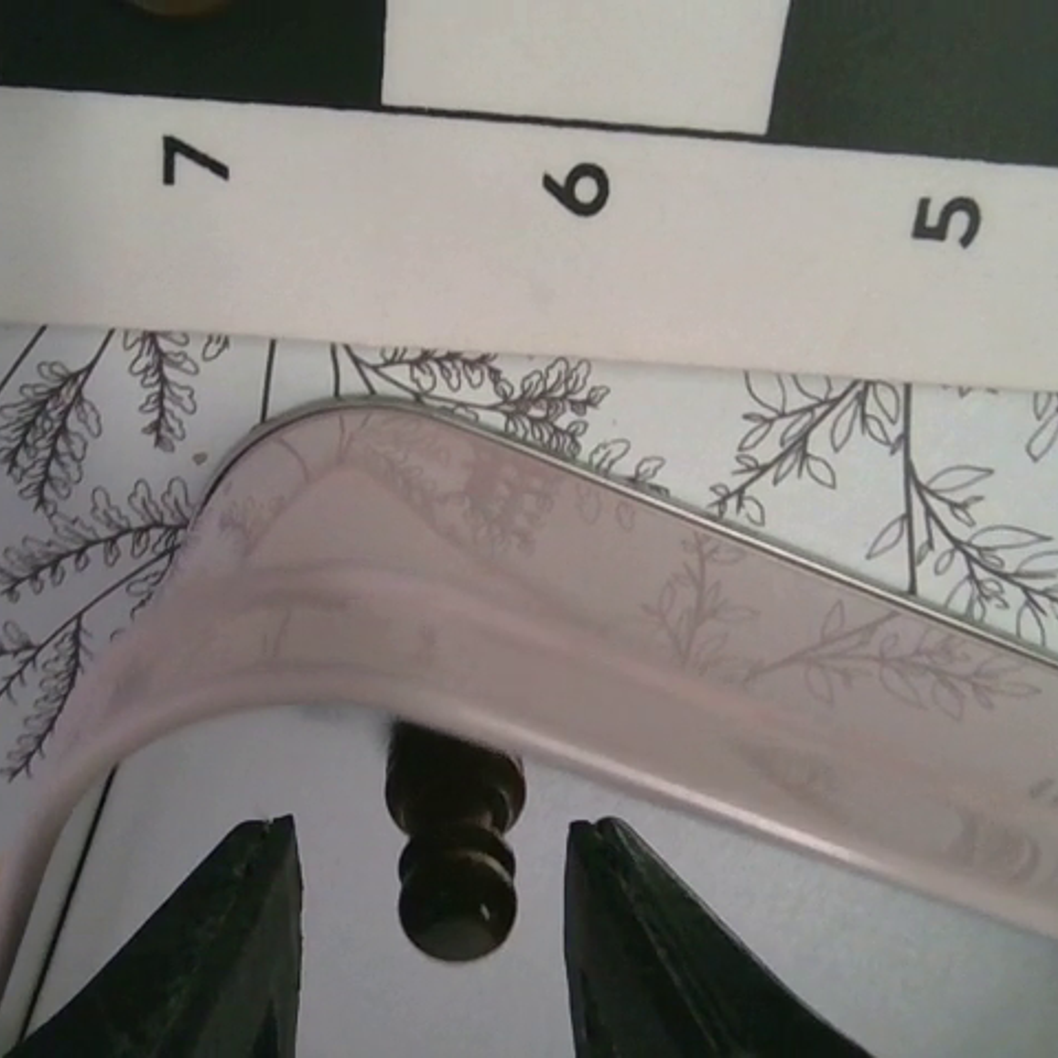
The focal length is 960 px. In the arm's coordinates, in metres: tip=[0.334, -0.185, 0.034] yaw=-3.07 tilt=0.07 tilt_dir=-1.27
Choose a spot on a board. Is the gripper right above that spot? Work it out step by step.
Board: pixel (955, 192)
Where the gripper would land: (430, 871)
Gap right in the image ≈ 0.054 m
Gap up in the image ≈ 0.062 m
Image right, in the arm's axes = (cos(yaw), sin(yaw)) = (cos(-3.07), sin(-3.07)) = (-0.997, -0.072)
Image up, in the arm's axes = (-sin(yaw), cos(yaw)) = (0.072, -0.997)
Move = gap right * image right + gap up * image up = 0.054 * (-0.997, -0.072) + 0.062 * (0.072, -0.997) = (-0.049, -0.066) m
Target = tip + move = (0.334, -0.185) + (-0.049, -0.066) = (0.285, -0.251) m
Distance to move = sqrt((-0.049)^2 + (-0.066)^2) = 0.082 m
Lined up (within 0.02 m)? 0.082 >= 0.02, so no
